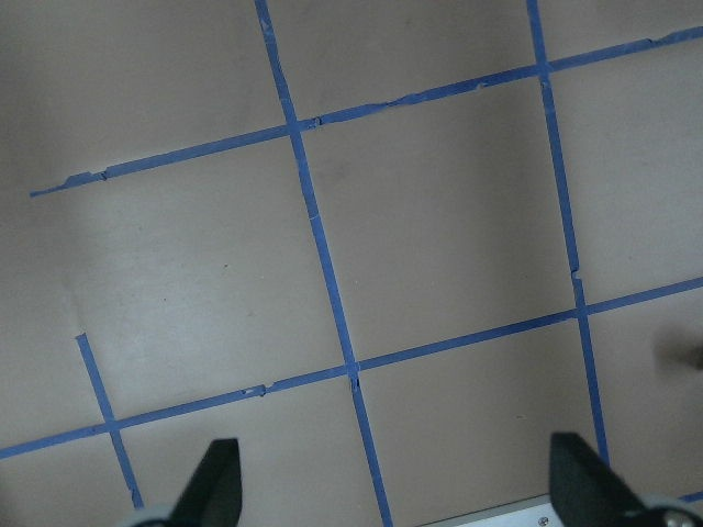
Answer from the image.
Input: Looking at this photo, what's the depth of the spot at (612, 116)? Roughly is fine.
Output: Estimated at 48 centimetres.
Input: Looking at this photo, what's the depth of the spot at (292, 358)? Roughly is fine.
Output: Estimated at 51 centimetres.
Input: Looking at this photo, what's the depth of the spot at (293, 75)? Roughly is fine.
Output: Estimated at 46 centimetres.
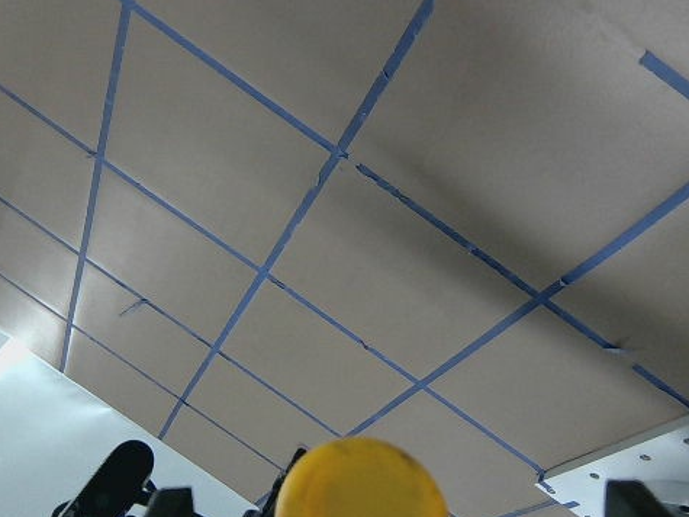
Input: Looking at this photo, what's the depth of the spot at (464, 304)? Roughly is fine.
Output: Estimated at 70 centimetres.
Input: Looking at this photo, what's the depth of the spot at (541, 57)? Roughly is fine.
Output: Estimated at 49 centimetres.
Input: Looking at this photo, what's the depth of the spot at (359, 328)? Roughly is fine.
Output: Estimated at 82 centimetres.
